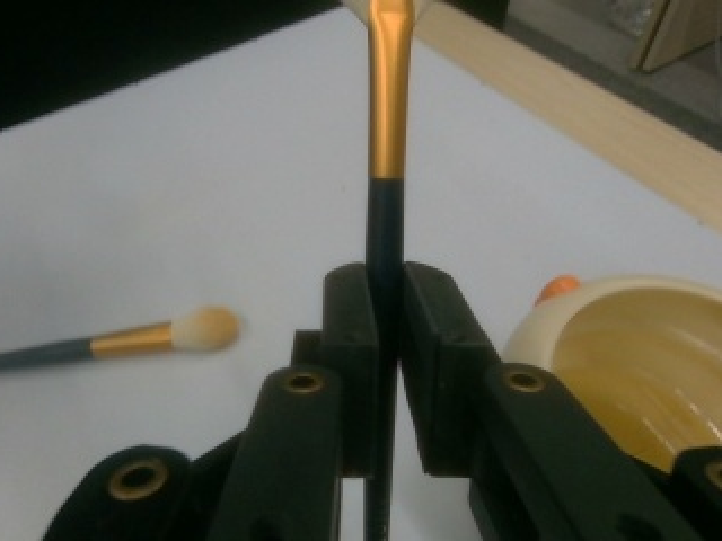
pixel [274, 231] camera range ... 0.327 metres
pixel [226, 336] z distance from camera ... 0.271 metres
direct distance pixel [256, 165]–pixel [348, 273] ... 0.297 metres
more remote of pixel [427, 273] and pixel [181, 343] ... pixel [181, 343]
